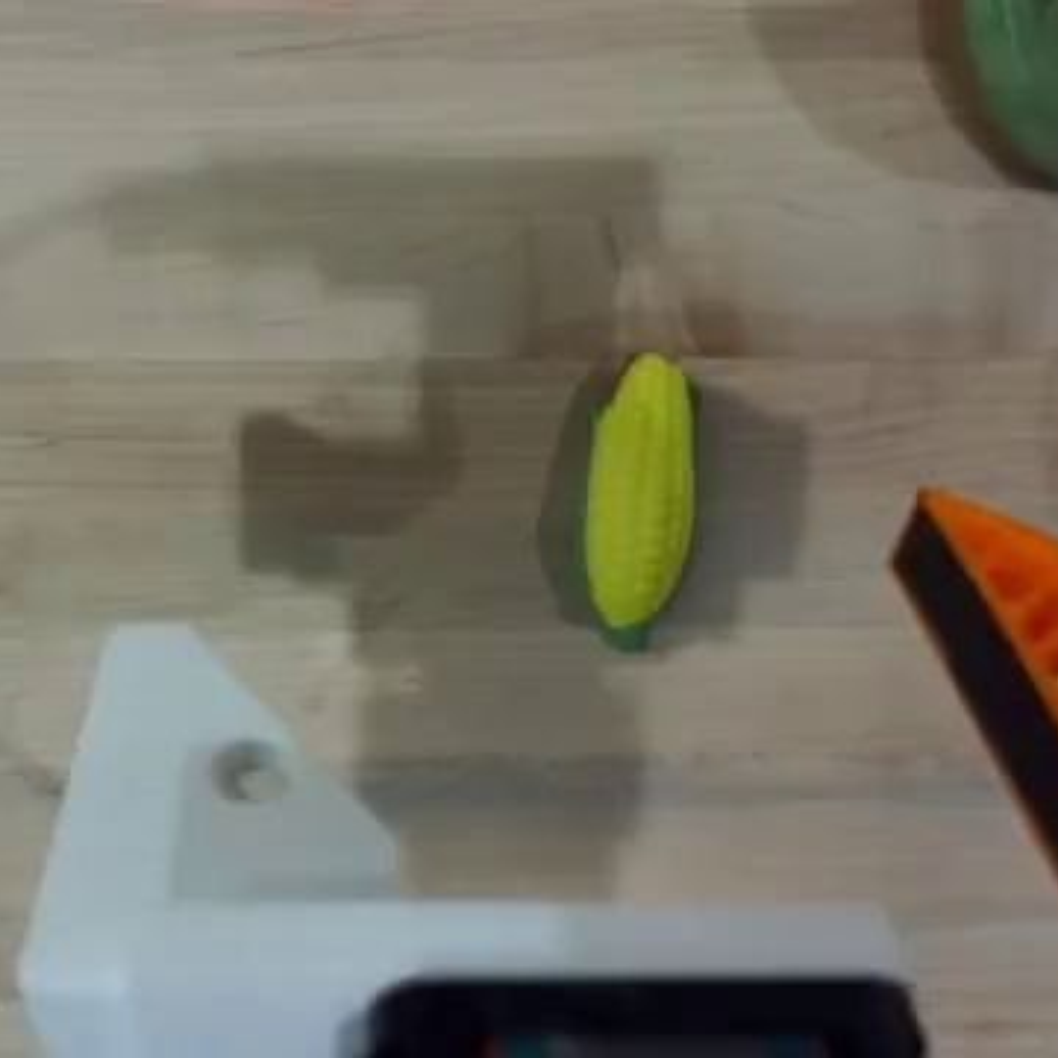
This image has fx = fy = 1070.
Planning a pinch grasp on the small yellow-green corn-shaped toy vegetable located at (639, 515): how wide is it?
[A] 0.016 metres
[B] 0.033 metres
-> B
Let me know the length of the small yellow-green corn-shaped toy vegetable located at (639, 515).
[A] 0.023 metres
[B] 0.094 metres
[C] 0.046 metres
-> B
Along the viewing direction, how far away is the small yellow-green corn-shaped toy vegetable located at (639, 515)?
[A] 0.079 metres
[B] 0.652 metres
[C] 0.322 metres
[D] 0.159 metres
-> C
